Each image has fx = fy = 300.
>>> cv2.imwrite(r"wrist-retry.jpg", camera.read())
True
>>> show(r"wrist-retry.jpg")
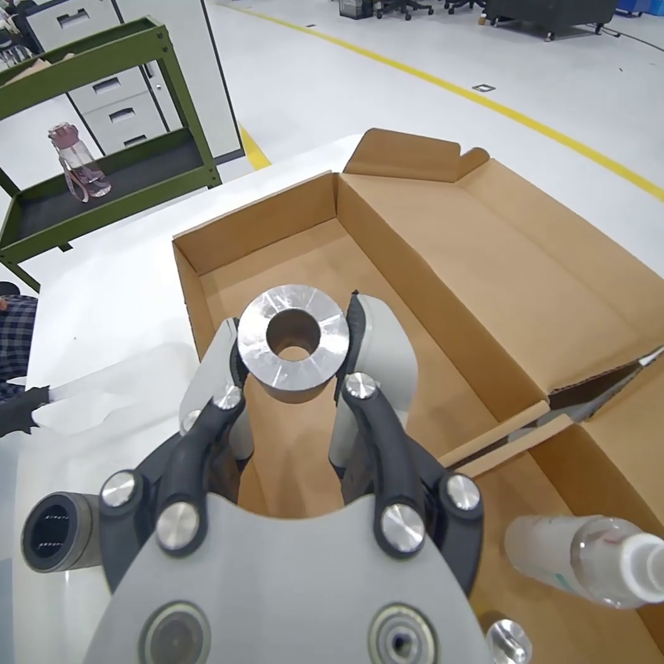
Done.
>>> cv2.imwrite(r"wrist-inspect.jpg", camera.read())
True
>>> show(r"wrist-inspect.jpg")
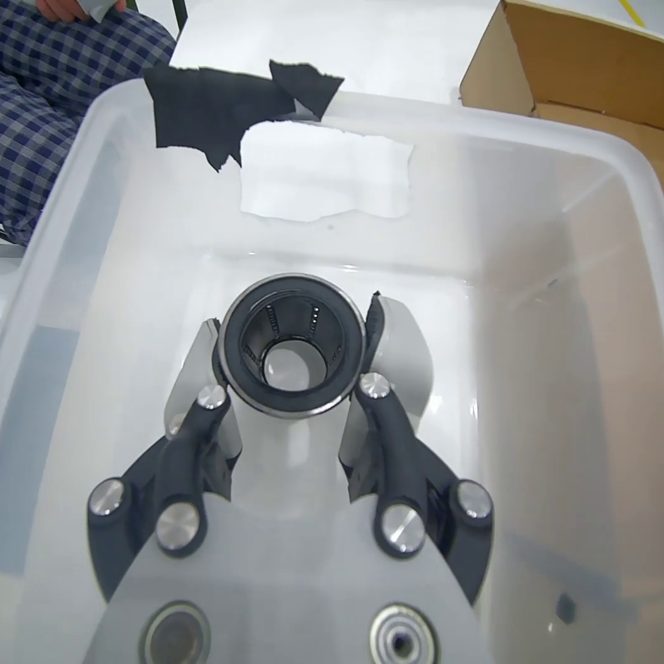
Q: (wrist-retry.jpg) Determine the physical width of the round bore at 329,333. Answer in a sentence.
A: The real-world width of the round bore at 329,333 is close to 40 mm.
